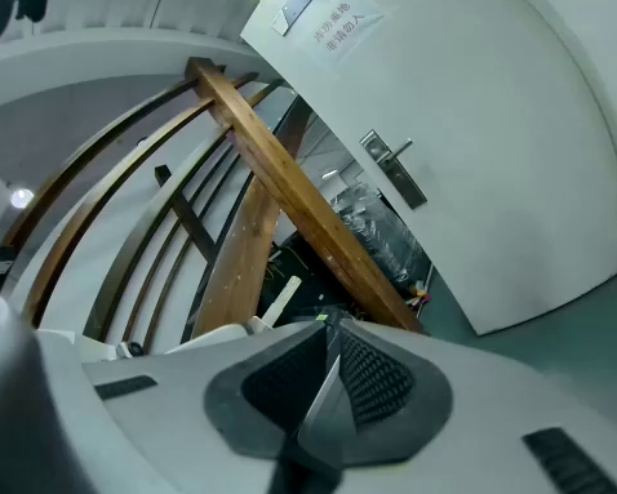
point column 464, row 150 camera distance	0.483 m.
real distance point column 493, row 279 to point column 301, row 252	1.192 m.
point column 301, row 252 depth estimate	1.464 m.
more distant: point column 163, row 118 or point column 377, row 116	Point column 163, row 118.
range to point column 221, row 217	2.225 m.
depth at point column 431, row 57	0.380 m.
